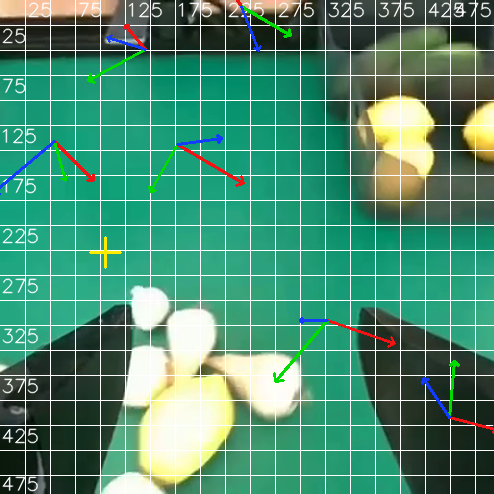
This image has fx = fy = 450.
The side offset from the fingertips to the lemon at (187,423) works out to 1.9 cm to the left.
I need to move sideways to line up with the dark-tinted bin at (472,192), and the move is 21.6 cm to the right.
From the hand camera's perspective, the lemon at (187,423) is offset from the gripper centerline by 14.0 cm down.
